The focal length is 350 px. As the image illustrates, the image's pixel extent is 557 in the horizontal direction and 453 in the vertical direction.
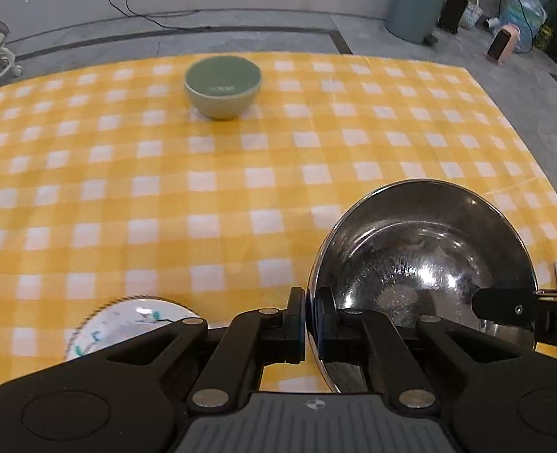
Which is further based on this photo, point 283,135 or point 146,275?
point 283,135

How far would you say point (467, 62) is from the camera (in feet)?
4.66

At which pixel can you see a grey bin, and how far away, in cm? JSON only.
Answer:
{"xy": [417, 1], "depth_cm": 125.9}

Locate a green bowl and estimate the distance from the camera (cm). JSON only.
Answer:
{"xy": [222, 87], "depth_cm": 42.3}

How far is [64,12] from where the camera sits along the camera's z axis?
1189 mm

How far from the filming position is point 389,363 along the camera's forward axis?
0.07 m

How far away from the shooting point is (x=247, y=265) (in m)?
0.31

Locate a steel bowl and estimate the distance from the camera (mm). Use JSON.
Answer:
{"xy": [422, 260], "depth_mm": 172}

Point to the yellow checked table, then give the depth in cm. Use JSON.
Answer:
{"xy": [172, 190], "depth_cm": 34.5}

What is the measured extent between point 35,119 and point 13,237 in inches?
7.48

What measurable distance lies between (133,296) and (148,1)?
1545mm

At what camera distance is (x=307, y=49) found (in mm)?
1262

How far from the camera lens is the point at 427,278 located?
170 millimetres

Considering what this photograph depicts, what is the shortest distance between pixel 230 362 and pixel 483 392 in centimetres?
5.4

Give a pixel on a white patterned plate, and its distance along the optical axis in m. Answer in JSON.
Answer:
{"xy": [125, 324], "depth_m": 0.250}

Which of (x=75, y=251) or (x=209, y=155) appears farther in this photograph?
(x=209, y=155)

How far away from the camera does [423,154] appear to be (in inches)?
16.33

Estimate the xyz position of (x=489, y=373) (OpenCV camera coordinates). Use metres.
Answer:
(0.043, 0.032, 0.059)

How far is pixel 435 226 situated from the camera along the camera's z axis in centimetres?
17.3

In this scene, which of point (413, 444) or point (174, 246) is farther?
point (174, 246)

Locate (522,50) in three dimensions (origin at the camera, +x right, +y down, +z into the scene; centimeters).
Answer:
(155.5, -113.8, 164.7)

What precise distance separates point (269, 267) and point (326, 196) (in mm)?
102
